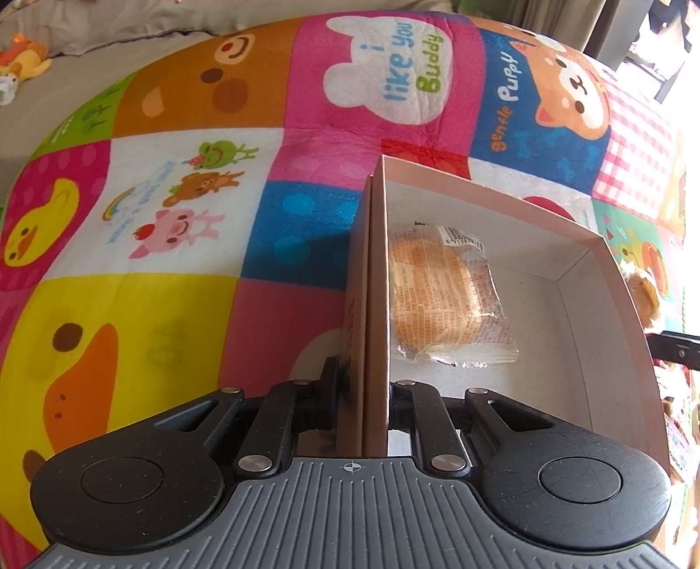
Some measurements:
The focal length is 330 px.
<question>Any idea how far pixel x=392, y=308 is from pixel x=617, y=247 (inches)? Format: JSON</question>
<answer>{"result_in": 15.3}</answer>
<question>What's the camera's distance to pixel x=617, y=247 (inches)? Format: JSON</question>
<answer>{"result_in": 13.2}</answer>
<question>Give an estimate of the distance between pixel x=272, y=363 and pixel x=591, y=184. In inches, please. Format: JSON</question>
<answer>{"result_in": 17.2}</answer>
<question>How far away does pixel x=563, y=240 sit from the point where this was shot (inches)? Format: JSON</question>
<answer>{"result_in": 8.1}</answer>
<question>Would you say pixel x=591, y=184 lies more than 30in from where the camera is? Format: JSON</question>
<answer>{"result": false}</answer>
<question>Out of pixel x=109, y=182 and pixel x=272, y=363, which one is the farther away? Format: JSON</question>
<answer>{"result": "pixel x=109, y=182"}</answer>
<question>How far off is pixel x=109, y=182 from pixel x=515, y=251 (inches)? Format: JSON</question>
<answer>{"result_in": 15.3}</answer>
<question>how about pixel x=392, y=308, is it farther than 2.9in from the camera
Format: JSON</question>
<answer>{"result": true}</answer>
